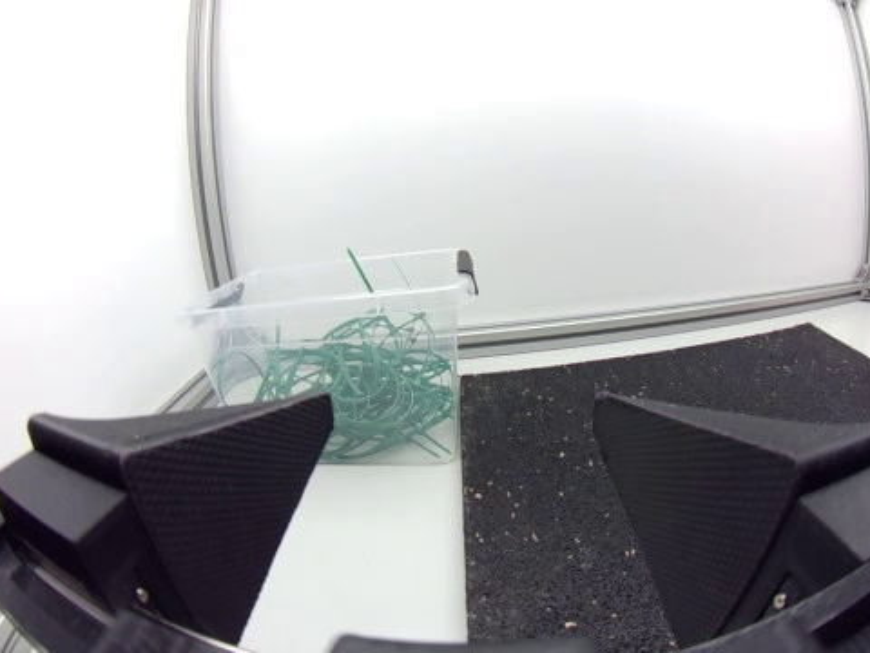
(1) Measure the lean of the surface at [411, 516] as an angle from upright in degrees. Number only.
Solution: 90
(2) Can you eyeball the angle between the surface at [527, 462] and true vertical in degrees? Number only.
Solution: 89
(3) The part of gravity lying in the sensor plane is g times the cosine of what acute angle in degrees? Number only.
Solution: 20
